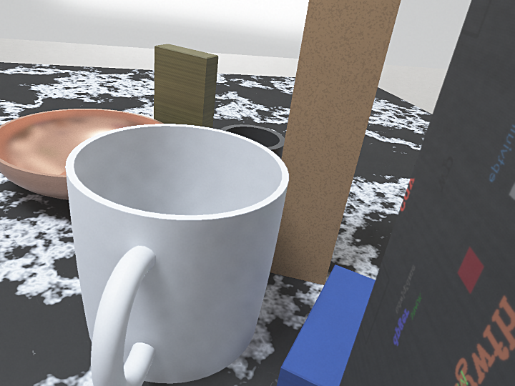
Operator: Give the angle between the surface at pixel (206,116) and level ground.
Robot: 90 degrees
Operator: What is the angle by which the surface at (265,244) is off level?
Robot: 89 degrees
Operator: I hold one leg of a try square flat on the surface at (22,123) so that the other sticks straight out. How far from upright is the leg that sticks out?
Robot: 83 degrees
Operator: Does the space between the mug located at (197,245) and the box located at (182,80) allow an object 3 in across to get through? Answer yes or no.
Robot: Yes
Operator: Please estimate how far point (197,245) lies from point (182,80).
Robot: 10 in
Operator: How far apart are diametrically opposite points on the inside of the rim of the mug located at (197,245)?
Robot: 3 in
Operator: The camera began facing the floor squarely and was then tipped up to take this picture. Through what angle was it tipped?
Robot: 62 degrees
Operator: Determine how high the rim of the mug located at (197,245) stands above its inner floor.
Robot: 3 in
